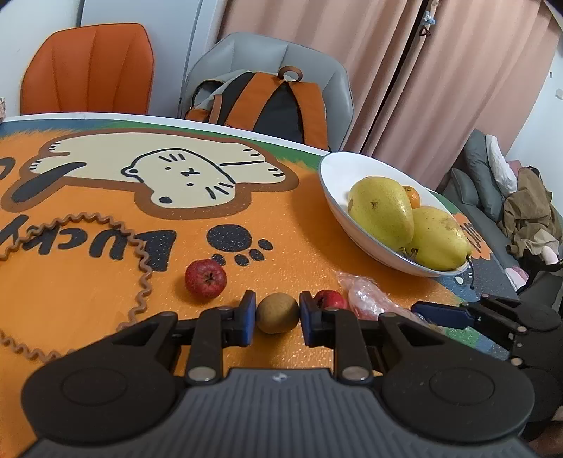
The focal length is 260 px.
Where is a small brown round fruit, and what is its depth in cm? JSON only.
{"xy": [278, 309], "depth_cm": 13.5}
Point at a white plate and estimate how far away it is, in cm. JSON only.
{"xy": [341, 171], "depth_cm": 30.2}
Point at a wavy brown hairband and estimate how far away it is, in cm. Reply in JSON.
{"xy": [137, 309], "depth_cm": 14.0}
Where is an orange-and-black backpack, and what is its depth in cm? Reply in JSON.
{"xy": [259, 102], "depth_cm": 57.0}
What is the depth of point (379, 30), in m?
1.02
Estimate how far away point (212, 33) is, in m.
0.82
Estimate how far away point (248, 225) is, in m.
0.23
